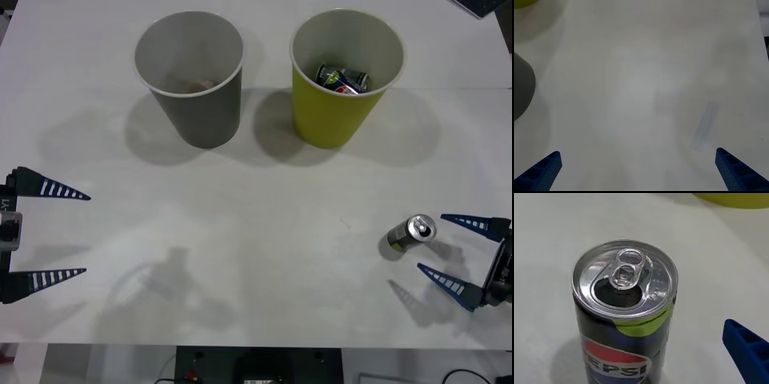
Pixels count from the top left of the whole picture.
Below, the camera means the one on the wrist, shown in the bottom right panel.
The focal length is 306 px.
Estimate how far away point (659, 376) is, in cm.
19.4
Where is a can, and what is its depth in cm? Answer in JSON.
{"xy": [624, 324], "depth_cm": 13.2}
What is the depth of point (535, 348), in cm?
23.0
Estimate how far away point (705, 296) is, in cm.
26.6
